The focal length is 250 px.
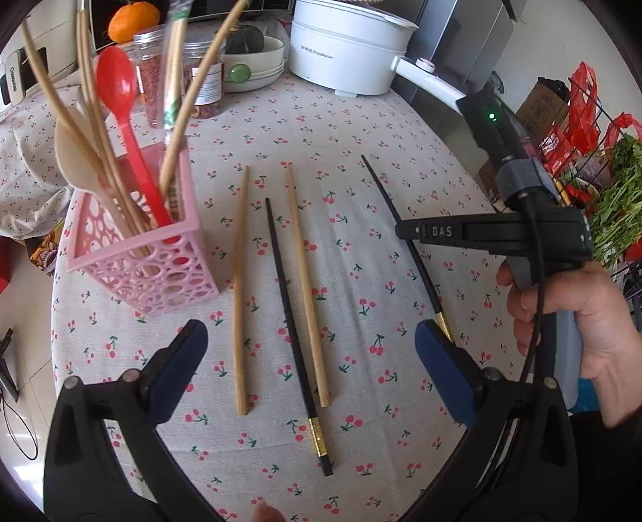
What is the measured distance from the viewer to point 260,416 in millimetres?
145

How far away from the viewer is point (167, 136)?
0.115m

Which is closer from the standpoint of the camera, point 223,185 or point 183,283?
point 183,283

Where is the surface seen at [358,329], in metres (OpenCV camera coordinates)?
(0.039, 0.062, 0.190)

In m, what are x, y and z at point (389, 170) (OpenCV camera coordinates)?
(0.104, -0.107, 0.298)

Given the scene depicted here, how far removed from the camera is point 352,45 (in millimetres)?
282

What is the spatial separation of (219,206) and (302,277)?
0.348 feet

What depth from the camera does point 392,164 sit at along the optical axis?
1.001 feet

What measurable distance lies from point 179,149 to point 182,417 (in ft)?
0.589

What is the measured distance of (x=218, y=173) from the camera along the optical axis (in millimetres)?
243

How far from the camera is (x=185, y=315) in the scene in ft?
0.559

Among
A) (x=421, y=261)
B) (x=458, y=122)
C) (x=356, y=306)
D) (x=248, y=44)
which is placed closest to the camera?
(x=356, y=306)

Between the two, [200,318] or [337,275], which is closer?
[200,318]

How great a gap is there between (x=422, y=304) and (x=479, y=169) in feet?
3.775

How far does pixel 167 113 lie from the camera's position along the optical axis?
10.9 cm

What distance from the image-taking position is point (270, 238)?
21.6 centimetres

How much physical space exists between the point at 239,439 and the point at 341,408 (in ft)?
0.259
